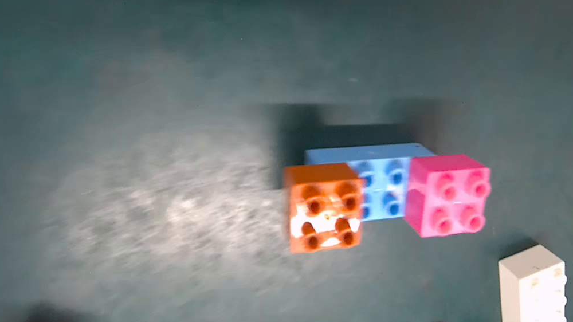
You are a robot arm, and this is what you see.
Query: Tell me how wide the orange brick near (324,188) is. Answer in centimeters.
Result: 3.2 cm
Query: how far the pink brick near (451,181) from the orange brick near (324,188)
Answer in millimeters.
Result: 58 mm
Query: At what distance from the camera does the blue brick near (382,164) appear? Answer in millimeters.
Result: 185 mm
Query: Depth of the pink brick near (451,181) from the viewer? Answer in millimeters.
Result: 173 mm
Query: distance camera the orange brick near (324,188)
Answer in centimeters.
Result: 16.5 cm
